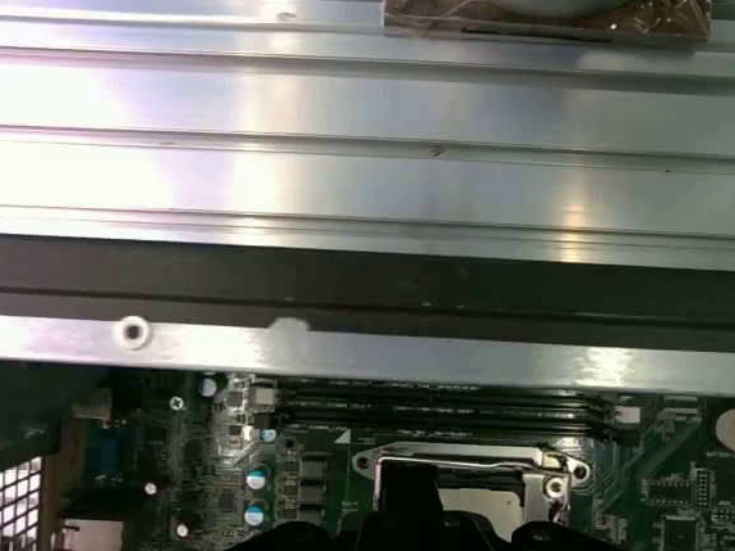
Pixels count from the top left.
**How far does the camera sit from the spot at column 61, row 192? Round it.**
10 in.

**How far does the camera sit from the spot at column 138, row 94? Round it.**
10 in.

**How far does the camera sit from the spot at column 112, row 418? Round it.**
9 in.

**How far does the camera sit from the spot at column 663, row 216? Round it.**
10 in.

